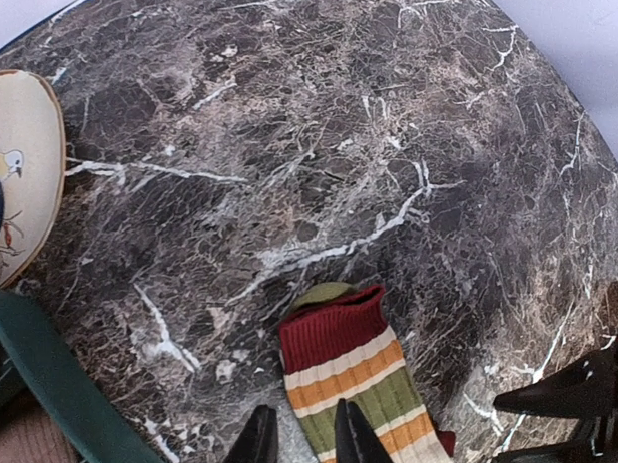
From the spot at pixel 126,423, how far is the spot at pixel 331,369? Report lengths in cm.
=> 14.0 cm
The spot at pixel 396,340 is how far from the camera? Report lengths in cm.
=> 22.8 cm
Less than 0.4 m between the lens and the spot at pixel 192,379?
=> yes
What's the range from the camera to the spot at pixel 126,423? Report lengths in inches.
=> 7.0 in
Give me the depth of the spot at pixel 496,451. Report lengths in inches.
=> 9.4 in
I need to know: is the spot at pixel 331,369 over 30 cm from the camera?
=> no
